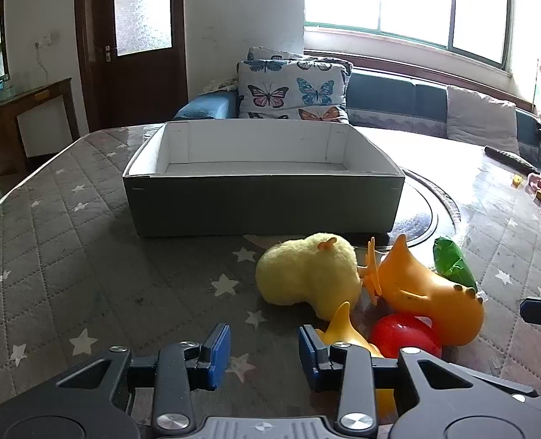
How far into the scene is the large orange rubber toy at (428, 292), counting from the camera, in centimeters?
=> Roughly 19.1 cm
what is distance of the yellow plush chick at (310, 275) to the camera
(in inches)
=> Roughly 8.6 in
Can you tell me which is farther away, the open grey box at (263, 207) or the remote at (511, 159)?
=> The remote
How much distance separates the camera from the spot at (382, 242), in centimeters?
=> Roughly 31.8 cm
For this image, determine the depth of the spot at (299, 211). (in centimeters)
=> Roughly 30.4 cm
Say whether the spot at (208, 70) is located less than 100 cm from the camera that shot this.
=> No
